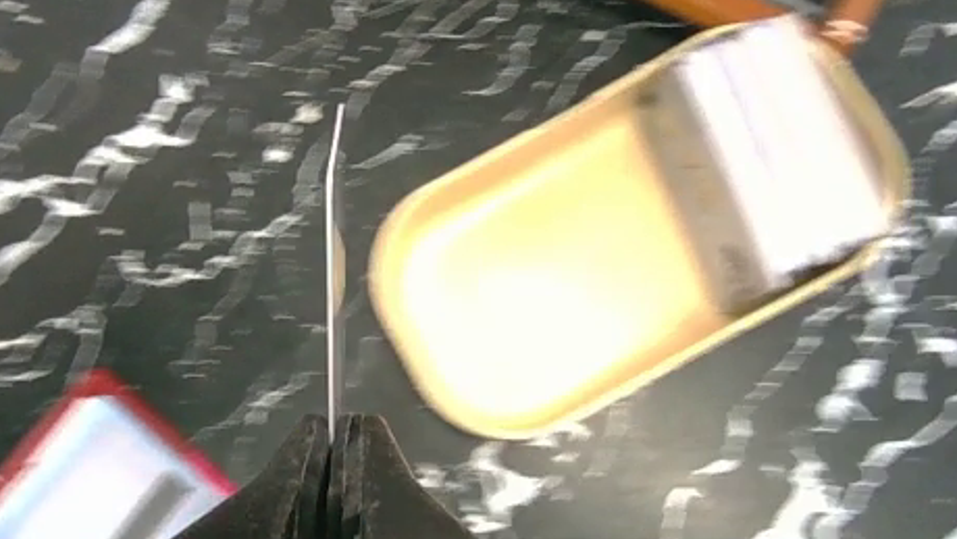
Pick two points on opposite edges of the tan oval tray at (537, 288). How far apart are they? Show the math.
Real size ≈ 10.7 cm
Edges: (541, 126), (674, 366)
Size in pixels = √((674 - 541)² + (366 - 126)²) = 274 px
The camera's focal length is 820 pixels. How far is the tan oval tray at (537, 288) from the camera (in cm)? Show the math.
Depth = focal length · real size / size in pixels = 820 · 10.7 / 274 = 32.0 cm
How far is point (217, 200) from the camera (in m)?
0.365
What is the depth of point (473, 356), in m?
0.338
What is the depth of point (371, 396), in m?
0.346
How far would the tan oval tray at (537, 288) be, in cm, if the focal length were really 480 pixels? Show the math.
Depth = focal length · real size / size in pixels = 480 · 10.7 / 274 = 18.7 cm
